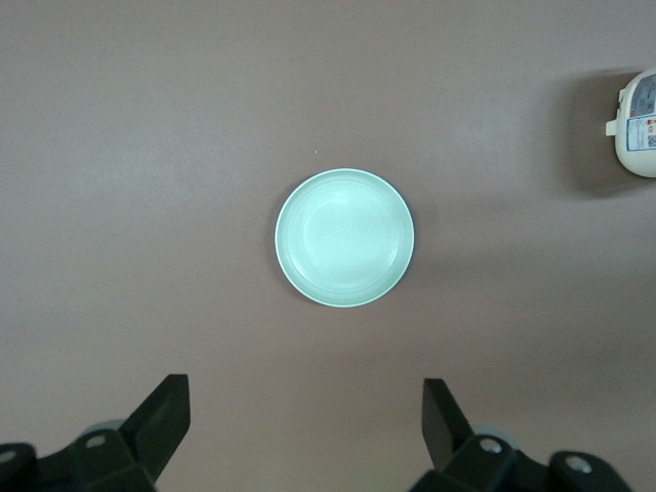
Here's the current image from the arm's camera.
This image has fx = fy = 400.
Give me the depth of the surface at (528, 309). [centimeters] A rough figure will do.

56 cm

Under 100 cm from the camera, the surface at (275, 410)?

yes

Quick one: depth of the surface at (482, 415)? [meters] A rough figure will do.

0.59 m

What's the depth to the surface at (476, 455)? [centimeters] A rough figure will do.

9 cm

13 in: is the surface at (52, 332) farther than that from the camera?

yes

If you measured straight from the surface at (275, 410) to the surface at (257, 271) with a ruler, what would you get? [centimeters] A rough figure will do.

21 cm

